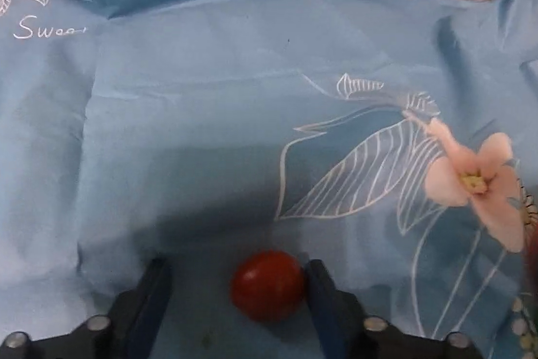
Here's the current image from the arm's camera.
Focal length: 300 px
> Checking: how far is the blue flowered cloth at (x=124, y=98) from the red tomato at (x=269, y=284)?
144 millimetres
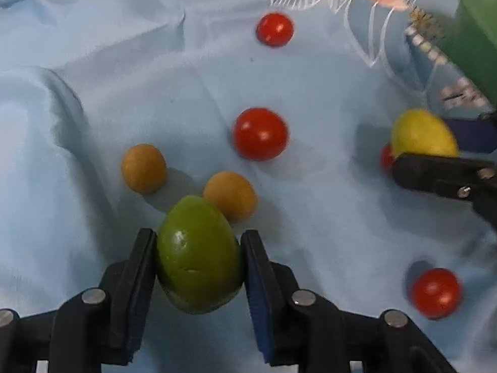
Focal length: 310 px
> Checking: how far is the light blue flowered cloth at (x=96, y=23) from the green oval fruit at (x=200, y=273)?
195 millimetres
